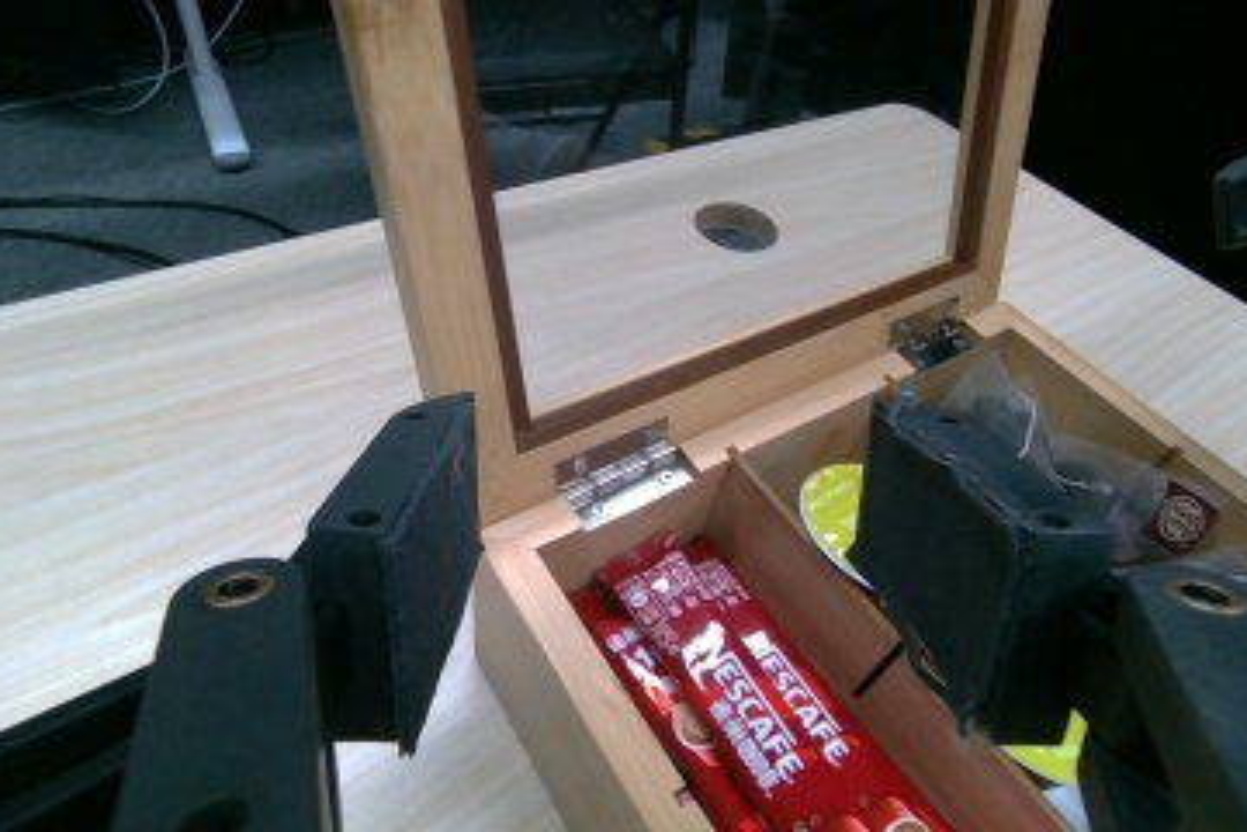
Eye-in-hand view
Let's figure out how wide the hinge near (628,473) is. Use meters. I'd estimate 0.019m.
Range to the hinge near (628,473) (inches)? About 8.4in.
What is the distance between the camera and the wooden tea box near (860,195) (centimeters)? About 25.4cm from the camera.
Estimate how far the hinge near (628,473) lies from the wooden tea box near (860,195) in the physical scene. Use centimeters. Roughly 12.7cm.
